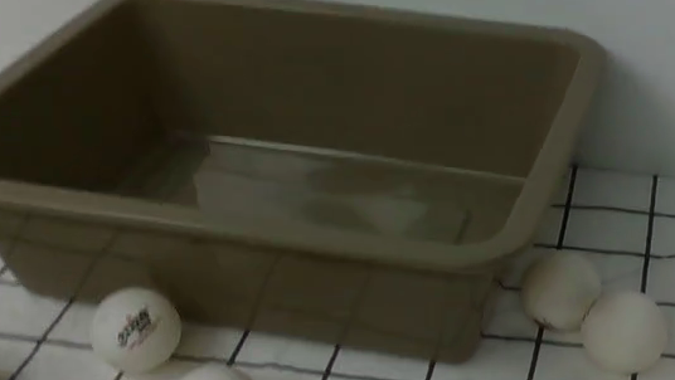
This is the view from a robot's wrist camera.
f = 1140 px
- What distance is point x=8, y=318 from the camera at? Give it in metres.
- approximately 0.617 metres
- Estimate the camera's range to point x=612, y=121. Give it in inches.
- approximately 26.3 inches
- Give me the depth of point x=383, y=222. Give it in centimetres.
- approximately 65.3 centimetres
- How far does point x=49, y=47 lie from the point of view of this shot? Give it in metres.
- approximately 0.671 metres
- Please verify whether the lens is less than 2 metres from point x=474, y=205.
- yep
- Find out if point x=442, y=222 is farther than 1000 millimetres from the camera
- nope
